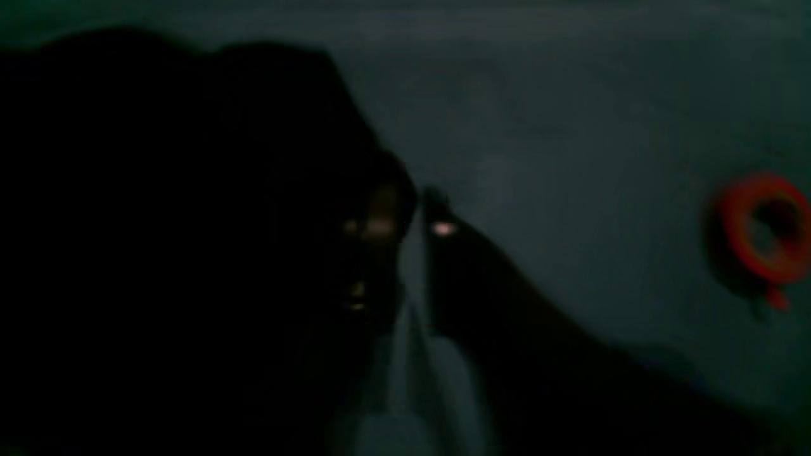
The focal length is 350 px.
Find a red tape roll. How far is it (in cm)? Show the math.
Position in the image: (764, 195)
Edges: (737, 182), (805, 274)
Size in the image = √((805 − 737)² + (274 − 182)²) = 114 px
Real size ≈ 5.3 cm
Depth = focal length × real size / size in the image = 350 × 5.3 / 114 = 16.3 cm
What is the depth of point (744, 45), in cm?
18.3
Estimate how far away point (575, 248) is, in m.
0.17
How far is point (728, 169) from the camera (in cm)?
17.7
